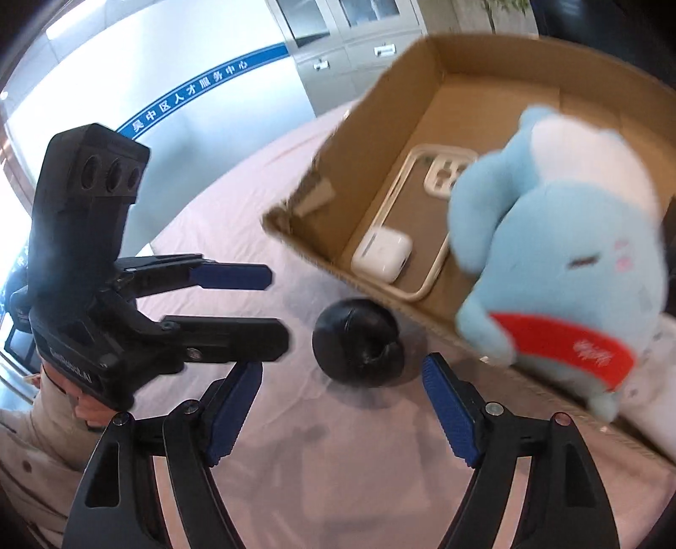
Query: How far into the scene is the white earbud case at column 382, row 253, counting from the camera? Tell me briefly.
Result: The white earbud case at column 382, row 253 sits about 19.4 centimeters away.
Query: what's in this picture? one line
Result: Two black grippers with blue pads around a round black object on a cloth-covered table, beside a cardboard box with a blue plush toy and a phone case in it.
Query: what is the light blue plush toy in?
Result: It's in the open cardboard box.
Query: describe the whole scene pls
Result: A black gripper with blue pads reaches over a table with a pale pink cloth, where a round black object sits next to an open cardboard box. The box holds a light blue plush toy with a red band, a phone case and a small white case. Another black gripper comes in from the left, held by someone's hand, with cabinets and a blue sign strip with Chinese text in the background.
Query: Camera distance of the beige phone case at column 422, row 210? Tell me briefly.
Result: It's about 20.5 centimeters away.
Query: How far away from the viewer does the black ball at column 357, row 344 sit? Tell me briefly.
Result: Around 14.0 centimeters.
